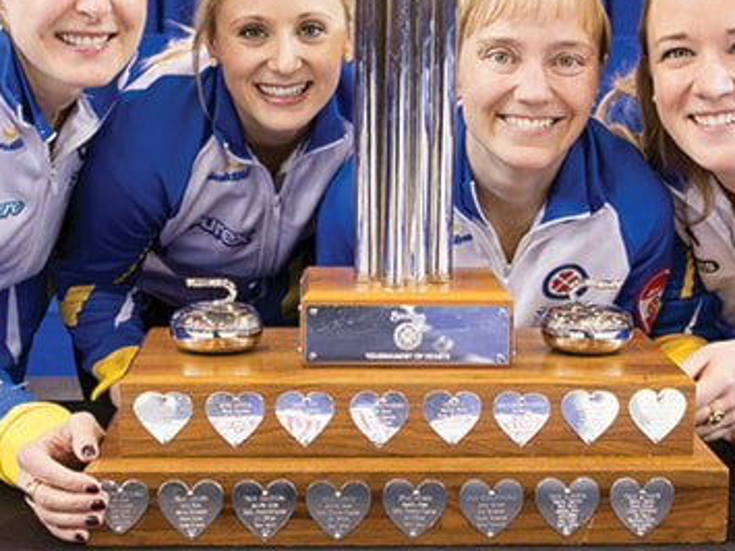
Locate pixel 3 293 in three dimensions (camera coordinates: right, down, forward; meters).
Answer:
(-0.43, 0.02, 1.56)

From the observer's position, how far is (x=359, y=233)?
3.88ft

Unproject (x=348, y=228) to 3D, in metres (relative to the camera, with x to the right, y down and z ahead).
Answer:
(-0.02, -0.05, 1.38)

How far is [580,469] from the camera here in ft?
3.48

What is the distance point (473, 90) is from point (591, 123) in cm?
18

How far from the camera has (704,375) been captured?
1265 millimetres

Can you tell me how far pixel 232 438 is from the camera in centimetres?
107

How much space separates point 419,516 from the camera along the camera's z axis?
107cm

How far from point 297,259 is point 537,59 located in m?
0.51

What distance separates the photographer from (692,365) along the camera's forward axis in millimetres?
1280

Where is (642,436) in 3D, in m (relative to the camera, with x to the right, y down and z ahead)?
(0.22, 0.13, 1.07)

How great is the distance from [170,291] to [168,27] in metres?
3.06

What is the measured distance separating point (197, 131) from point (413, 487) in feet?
2.08

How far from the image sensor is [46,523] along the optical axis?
1086 mm

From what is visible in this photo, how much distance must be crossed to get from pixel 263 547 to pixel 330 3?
2.29 feet

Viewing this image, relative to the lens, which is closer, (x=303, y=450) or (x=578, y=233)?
(x=303, y=450)

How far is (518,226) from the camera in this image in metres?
1.47

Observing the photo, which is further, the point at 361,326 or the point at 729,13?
the point at 729,13

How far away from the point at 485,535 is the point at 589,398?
14 centimetres

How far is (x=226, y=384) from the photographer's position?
41.5 inches
